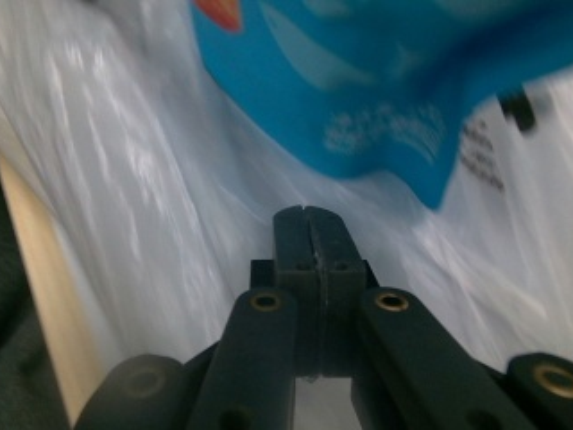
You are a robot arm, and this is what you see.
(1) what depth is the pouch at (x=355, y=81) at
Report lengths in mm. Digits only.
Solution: 88
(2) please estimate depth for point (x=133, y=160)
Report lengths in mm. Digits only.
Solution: 125
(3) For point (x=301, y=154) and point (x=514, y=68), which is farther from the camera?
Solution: point (x=301, y=154)
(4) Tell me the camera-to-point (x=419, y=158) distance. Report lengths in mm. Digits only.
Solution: 111
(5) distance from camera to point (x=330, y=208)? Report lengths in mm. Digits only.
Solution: 118
